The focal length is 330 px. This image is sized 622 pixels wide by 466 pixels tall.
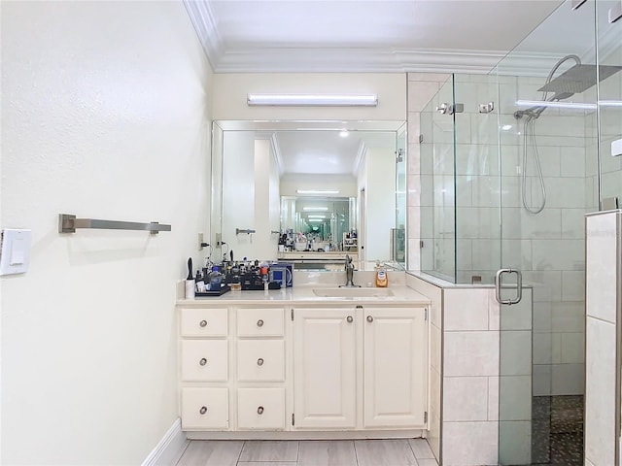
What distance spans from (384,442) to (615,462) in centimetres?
126

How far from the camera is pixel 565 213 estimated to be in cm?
163

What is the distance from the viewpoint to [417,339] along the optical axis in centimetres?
197

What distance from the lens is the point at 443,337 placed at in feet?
5.89

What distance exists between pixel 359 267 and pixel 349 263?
109 millimetres

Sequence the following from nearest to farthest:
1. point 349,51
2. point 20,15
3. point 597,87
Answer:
point 20,15
point 597,87
point 349,51

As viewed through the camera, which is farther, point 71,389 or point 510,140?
point 510,140

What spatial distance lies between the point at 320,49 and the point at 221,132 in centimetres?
99

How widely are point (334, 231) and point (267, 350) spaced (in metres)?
1.15

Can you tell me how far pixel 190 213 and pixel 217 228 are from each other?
20.2 inches

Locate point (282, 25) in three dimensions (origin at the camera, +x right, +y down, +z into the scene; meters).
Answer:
(-0.19, -1.38, 2.22)

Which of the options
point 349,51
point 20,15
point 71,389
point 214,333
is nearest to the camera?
point 20,15

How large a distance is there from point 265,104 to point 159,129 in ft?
3.60

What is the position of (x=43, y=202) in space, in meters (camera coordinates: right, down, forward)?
(-0.76, -0.09, 0.95)

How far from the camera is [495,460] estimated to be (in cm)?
181

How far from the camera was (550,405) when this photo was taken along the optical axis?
65.4 inches

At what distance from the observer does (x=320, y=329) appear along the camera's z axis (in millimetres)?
1976

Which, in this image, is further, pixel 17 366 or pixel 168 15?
pixel 168 15

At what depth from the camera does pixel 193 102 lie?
7.09ft

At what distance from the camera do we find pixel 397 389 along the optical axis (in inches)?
77.4

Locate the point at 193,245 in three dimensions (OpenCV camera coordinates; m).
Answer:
(-0.78, 0.08, 2.23)

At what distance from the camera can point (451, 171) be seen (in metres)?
2.24

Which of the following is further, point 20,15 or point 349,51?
point 349,51
